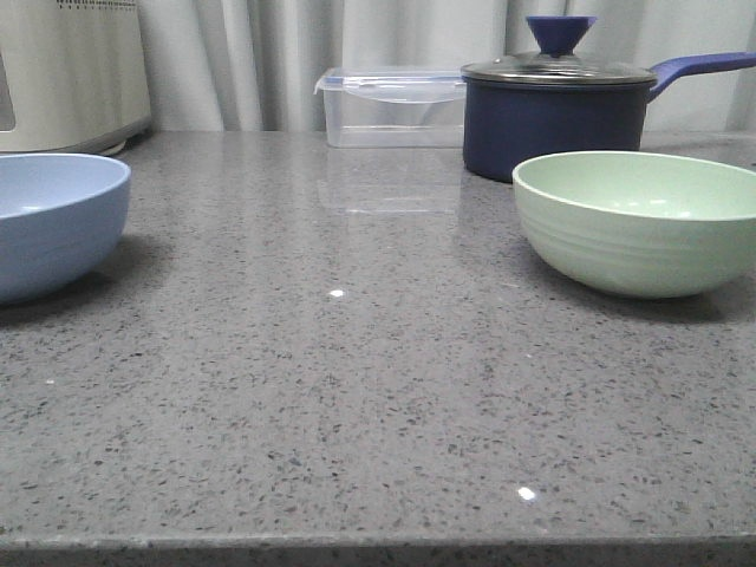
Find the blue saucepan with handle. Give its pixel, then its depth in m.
(540, 102), 0.473 m
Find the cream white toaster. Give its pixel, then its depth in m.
(77, 71), 0.522 m
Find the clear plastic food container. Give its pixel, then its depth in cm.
(404, 108), 81.6 cm
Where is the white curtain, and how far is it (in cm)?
(217, 65), 78.9 cm
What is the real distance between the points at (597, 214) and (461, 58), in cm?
53.6
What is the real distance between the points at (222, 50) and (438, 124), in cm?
30.7
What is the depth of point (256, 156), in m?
0.772
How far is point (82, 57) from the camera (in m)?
0.530
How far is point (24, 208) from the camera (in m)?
0.361
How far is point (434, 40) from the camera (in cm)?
74.7
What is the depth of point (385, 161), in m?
0.648
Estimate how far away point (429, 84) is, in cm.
61.7
